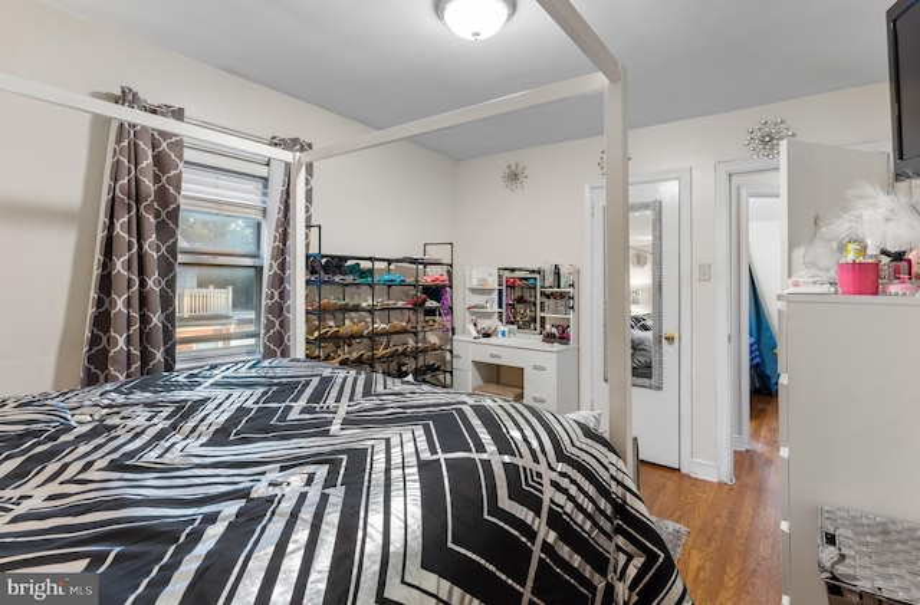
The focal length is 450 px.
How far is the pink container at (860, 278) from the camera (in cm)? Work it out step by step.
Opposite edges: (836, 277), (879, 277)
Physical size ≈ 14.3 cm
Size in the image = 879 - 836 = 43 px
Depth = focal length * physical size / size in the image = 450 * 14.3 / 43 = 149.7 cm
